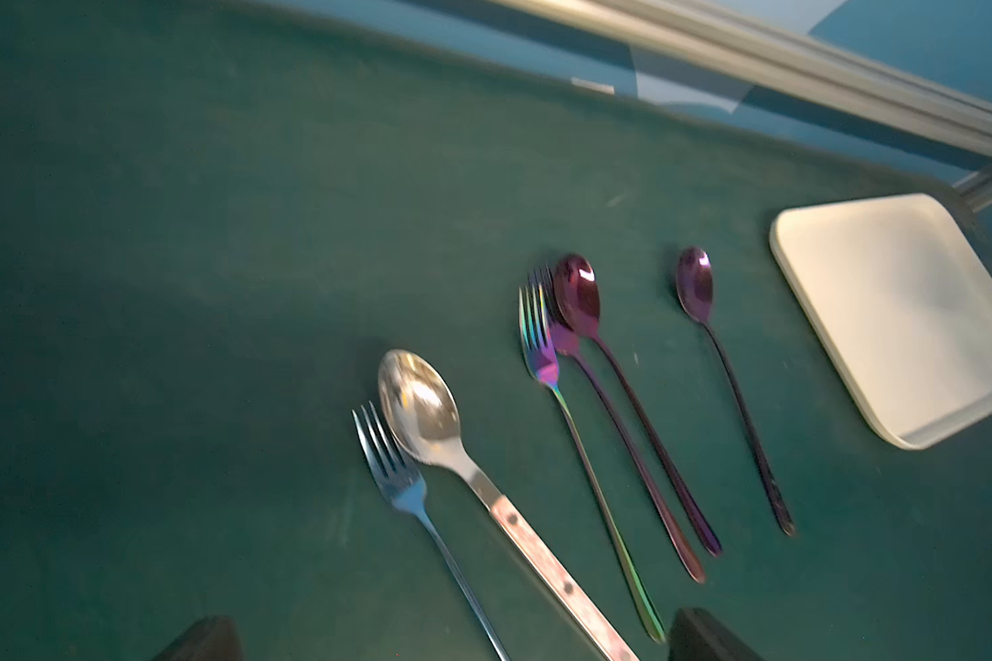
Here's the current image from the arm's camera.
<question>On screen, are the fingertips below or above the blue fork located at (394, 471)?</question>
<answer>The fingertips appear below the blue fork located at (394, 471) in the shot.</answer>
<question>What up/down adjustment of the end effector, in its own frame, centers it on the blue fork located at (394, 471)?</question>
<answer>It's 0.076 m down in the gripper's frame.</answer>
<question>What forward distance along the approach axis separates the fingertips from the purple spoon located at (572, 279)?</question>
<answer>Roughly 0.236 m ahead of the tips.</answer>
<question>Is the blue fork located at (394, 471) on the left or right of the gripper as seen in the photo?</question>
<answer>Looks like left.</answer>
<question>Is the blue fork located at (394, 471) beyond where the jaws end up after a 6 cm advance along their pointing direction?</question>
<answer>yes</answer>
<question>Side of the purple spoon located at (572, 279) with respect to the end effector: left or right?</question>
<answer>Going by the photo, right.</answer>
